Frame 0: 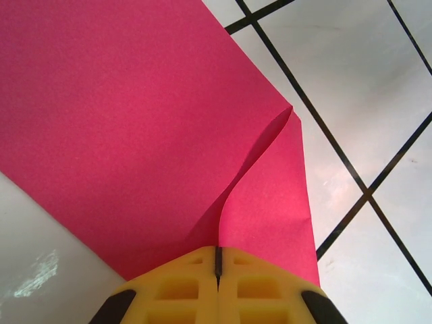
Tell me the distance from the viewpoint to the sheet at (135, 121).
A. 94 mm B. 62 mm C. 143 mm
A.

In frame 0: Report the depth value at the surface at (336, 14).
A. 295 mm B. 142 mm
B.

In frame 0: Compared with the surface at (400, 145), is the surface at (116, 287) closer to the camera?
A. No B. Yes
B.

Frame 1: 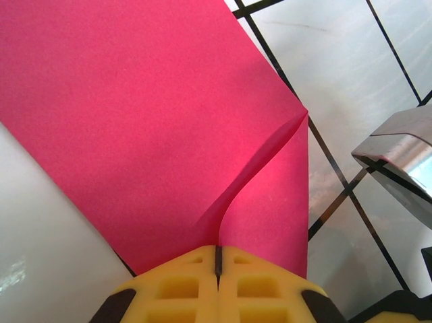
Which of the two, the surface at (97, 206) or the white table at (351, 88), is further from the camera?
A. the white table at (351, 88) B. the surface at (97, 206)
A.

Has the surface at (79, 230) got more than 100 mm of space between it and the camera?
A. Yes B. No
B.

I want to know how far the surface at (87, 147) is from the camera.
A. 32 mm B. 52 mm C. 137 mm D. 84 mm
D.

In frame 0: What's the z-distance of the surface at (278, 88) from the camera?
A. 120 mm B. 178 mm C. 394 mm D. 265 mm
A.

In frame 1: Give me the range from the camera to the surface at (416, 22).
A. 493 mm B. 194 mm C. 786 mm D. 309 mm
B.

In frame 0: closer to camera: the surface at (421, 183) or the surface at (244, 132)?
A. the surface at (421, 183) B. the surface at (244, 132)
B.

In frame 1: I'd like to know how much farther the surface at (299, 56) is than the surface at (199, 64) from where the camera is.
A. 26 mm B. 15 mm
A.

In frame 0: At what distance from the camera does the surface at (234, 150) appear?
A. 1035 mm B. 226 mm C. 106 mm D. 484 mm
C.

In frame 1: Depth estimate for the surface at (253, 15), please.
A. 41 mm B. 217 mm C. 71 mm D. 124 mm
D.

